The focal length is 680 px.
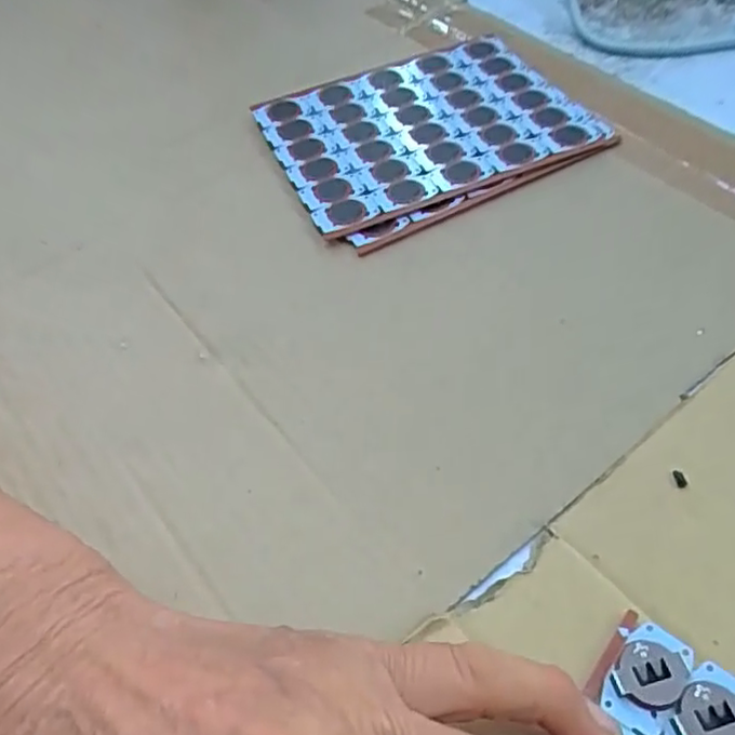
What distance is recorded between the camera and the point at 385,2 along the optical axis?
447mm

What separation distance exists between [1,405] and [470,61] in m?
0.307

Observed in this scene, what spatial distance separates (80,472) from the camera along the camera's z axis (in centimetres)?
24.6

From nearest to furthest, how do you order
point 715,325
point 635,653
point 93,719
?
point 93,719 → point 635,653 → point 715,325

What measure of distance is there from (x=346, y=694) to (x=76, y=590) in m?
0.076

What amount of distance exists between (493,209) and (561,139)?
61 millimetres

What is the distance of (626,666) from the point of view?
7.58 inches

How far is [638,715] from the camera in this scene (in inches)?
7.37

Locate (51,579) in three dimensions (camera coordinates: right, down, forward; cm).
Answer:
(-8.3, 5.5, 17.8)

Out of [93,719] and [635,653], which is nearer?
[93,719]

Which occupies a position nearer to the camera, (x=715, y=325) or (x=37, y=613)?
(x=37, y=613)

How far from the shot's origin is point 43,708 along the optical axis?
0.494 feet

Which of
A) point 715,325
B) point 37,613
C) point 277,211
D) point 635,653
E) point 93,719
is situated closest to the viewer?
point 93,719

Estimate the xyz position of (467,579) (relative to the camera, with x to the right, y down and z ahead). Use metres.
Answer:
(0.032, 0.068, 0.217)

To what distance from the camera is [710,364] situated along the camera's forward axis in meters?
0.261

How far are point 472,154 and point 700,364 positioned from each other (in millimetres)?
154

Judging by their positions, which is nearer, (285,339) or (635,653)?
(635,653)

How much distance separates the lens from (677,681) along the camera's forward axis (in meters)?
0.189

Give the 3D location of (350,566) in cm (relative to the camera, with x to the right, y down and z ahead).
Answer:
(-0.5, 6.5, 22.3)

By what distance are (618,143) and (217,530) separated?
27.2 centimetres

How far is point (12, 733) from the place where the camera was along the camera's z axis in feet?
0.486

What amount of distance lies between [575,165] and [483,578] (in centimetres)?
21.7

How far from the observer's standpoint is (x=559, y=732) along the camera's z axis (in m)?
0.176
